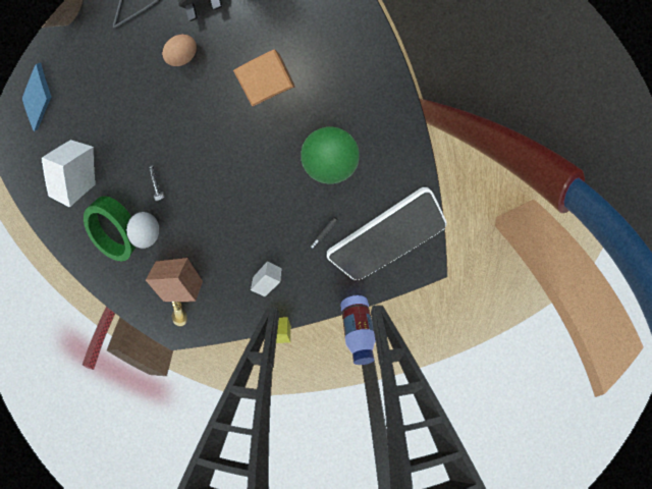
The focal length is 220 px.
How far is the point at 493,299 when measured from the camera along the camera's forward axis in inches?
79.38

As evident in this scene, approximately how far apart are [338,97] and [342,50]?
4.3 cm

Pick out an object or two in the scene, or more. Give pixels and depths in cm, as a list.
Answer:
- block [264, 77]: 11.9 cm
- phone [389, 235]: 25.1 cm
- ball [179, 50]: 9.4 cm
- plug [325, 231]: 24.3 cm
- bolt [159, 193]: 19.1 cm
- bottle [359, 329]: 29.3 cm

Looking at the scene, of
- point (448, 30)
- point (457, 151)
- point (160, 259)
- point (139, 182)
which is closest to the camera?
point (139, 182)

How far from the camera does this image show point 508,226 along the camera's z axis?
1128mm

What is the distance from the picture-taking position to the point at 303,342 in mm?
2177

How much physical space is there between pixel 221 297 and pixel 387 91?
0.354m

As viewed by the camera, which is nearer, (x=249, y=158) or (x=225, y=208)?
(x=249, y=158)

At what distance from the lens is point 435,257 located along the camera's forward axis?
0.965 feet

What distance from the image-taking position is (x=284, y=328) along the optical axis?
0.352 m

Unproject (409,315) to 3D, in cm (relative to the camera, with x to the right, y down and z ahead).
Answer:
(79.4, 67.8, 195.7)

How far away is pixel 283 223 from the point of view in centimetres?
24.1

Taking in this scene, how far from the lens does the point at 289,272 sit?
0.961 ft

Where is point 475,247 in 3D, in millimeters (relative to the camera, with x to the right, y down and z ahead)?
(1120, 19, 1413)

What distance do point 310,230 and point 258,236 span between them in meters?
0.061

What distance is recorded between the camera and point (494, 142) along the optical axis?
0.343 m

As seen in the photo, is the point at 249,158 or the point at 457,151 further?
the point at 457,151

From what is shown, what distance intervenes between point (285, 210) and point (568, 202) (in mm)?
435
